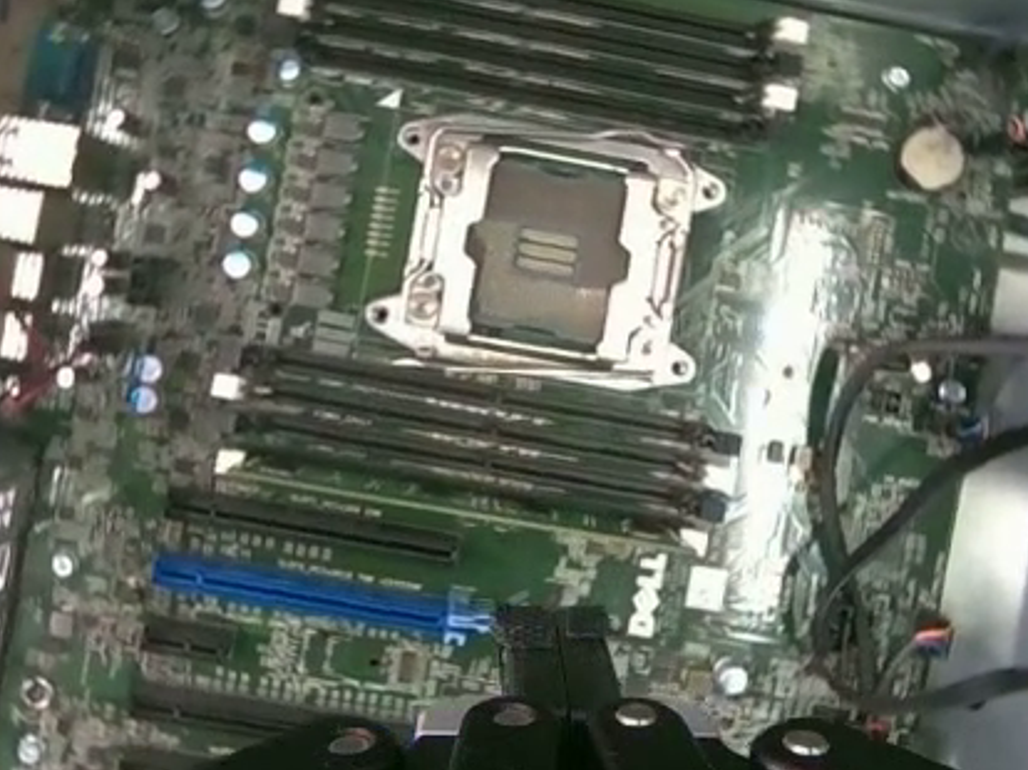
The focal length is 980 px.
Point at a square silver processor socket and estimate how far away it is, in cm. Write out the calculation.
Location: (545, 267)
Edge pixels: (412, 227), (682, 273)
Span in the image = √((682 - 412)² + (273 - 227)²) = 274 px
Actual span ≈ 8.6 cm
Distance from the camera = focal length · actual span / span in the image = 980 · 8.6 / 274 = 30.8 cm
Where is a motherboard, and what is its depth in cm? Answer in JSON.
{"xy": [473, 254], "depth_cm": 30.8}
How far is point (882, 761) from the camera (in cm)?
9.9
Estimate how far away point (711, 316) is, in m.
0.31
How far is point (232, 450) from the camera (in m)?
0.29
